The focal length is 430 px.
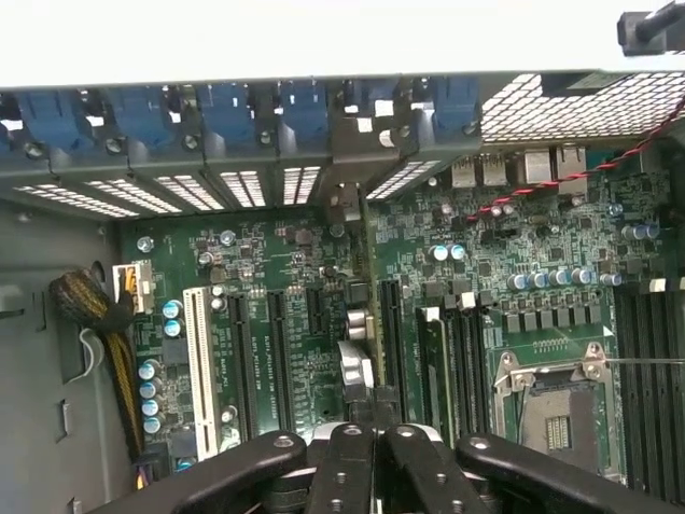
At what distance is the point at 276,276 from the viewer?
8.93 inches

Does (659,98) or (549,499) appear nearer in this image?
(549,499)

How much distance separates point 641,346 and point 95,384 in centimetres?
29.9

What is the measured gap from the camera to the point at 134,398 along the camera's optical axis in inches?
8.16

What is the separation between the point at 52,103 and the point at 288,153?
0.058 metres

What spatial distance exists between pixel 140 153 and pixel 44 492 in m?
0.123

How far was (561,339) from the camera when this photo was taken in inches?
9.77

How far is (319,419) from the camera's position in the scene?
0.228 meters

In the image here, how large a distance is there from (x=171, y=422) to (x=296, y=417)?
6.4 centimetres

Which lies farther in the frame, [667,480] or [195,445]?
[667,480]

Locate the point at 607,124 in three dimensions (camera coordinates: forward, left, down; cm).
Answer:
(19.2, -12.1, -6.0)

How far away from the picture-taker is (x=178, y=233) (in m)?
0.220

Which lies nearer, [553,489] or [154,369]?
[553,489]

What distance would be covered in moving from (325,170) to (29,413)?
0.420ft

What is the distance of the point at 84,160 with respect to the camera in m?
0.113

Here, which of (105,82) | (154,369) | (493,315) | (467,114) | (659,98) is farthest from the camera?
(493,315)

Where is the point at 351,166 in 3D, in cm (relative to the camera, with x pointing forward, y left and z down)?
(13.2, -0.3, -2.8)

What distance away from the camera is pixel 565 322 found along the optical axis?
0.243 meters

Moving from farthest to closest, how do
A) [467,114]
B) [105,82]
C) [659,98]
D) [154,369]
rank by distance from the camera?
[154,369]
[659,98]
[467,114]
[105,82]

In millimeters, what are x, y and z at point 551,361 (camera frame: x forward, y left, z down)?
(247, -123, 61)

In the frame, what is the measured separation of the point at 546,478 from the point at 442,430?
16.0 cm

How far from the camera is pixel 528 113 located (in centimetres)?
16.6

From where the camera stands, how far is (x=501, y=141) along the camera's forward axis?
20.7cm
